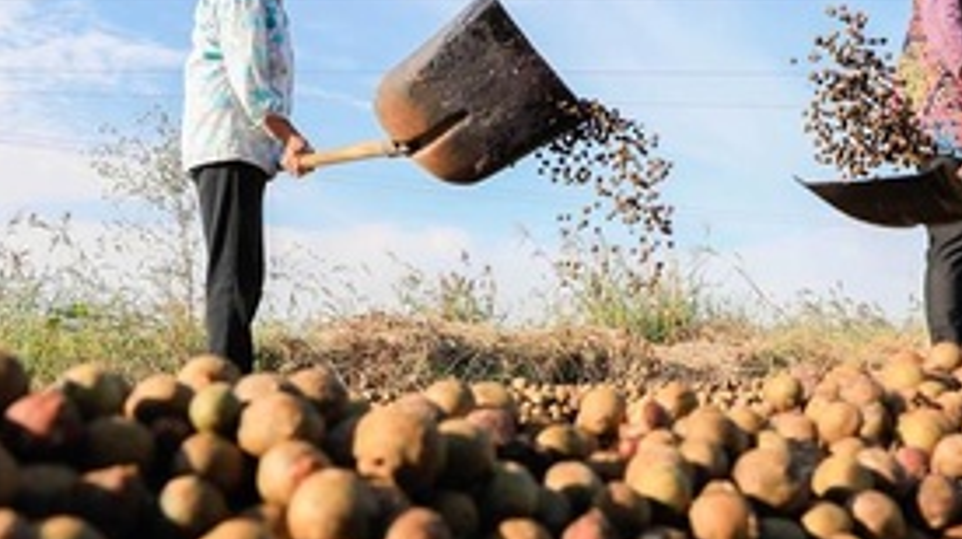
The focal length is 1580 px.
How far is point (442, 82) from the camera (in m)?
4.390
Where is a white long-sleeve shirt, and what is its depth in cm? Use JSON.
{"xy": [236, 71], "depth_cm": 423.5}
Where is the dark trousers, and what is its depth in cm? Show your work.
Location: (232, 253)
Edge pixels: (232, 162), (236, 365)
Size in pixels = √((236 - 232)² + (365 - 162)²) = 203 px
Physical size ≈ 55.4 cm
Depth = focal length · physical size / size in pixels = 1580 · 55.4 / 203 = 431.2 cm
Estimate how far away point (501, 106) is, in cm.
442.3
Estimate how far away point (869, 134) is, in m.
4.446
